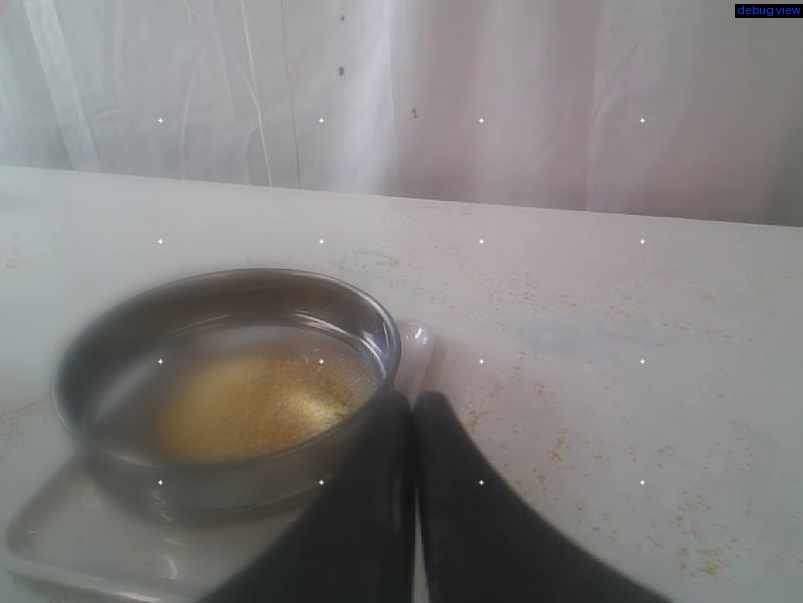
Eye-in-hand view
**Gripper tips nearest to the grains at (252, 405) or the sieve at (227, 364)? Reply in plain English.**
The grains, it's closer.

